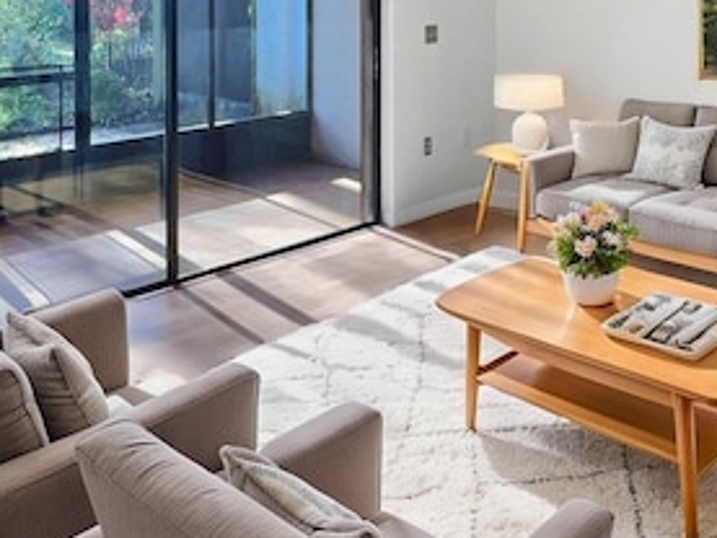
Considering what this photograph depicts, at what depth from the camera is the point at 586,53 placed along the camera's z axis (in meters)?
6.56

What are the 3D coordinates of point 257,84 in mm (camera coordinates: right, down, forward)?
(-600, -1095, 5643)

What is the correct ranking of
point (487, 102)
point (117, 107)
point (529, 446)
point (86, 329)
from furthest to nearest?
1. point (487, 102)
2. point (117, 107)
3. point (529, 446)
4. point (86, 329)

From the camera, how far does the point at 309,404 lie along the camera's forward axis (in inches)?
154

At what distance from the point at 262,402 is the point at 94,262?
162 cm

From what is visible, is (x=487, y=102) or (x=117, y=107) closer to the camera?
(x=117, y=107)

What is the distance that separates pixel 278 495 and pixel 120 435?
302 mm

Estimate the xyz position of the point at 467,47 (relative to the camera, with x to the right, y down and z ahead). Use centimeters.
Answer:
(76, -157, 683)

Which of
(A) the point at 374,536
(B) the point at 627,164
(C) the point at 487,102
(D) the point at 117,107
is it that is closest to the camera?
(A) the point at 374,536

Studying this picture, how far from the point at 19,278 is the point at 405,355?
194 centimetres

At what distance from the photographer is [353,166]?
644 cm

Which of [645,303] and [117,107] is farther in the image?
[117,107]

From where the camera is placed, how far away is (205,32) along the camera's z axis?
17.1 ft

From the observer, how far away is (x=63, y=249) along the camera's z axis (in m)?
4.92

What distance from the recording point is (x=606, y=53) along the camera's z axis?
254 inches

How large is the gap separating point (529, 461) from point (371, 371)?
938 mm

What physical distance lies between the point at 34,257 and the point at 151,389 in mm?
1282

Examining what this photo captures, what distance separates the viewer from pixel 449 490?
10.9ft

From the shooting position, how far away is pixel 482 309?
369 cm

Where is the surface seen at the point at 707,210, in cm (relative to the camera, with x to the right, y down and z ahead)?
(181, -31, 518)

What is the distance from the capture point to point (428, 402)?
395 cm

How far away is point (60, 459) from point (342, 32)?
459 centimetres
